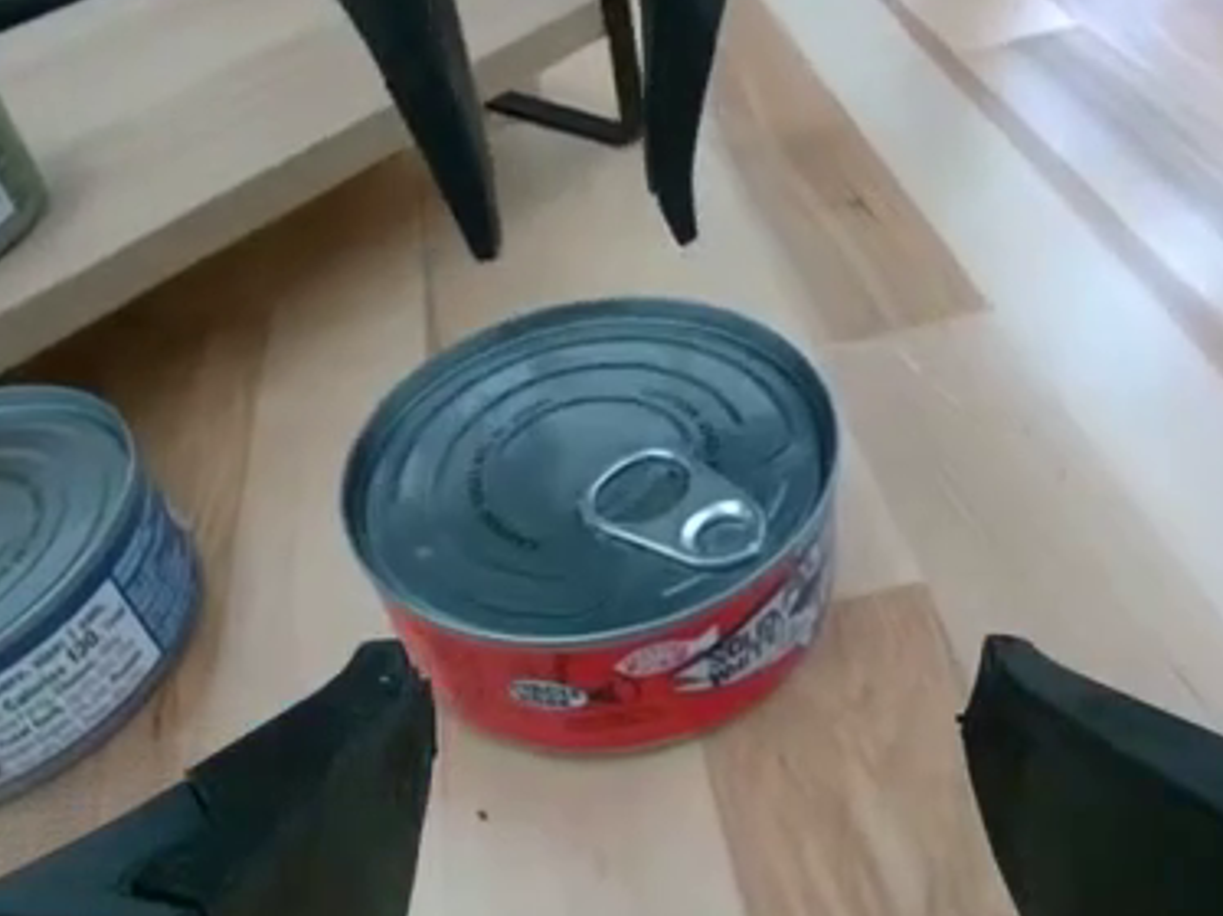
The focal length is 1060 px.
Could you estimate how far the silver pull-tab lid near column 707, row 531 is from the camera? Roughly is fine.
0.16 m
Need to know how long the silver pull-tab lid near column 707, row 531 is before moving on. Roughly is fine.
0.03 m
